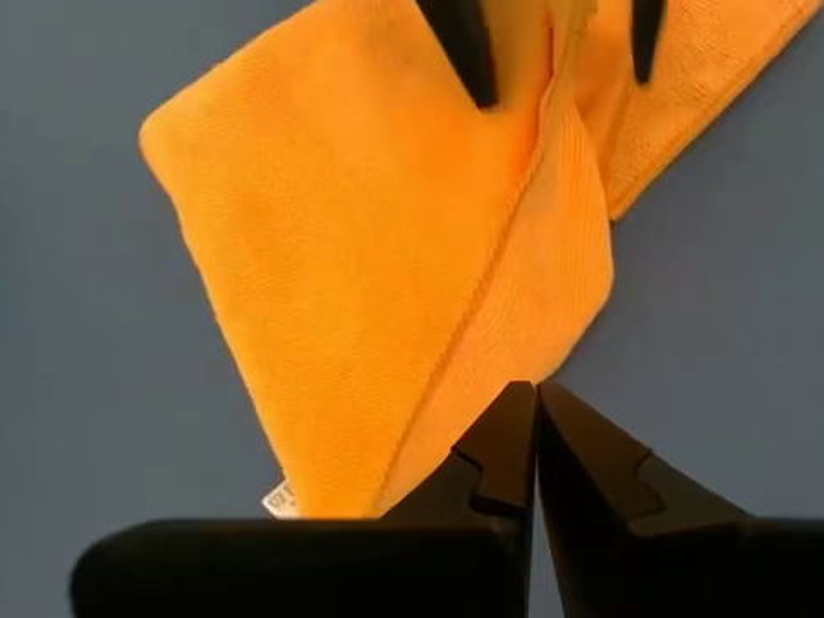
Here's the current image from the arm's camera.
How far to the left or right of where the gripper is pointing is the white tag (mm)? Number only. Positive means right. -87
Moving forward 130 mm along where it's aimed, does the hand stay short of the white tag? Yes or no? no
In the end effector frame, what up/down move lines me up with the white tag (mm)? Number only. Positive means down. 86
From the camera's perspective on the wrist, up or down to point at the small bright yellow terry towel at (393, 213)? up
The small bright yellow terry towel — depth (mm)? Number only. 223
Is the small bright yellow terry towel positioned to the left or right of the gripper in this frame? left
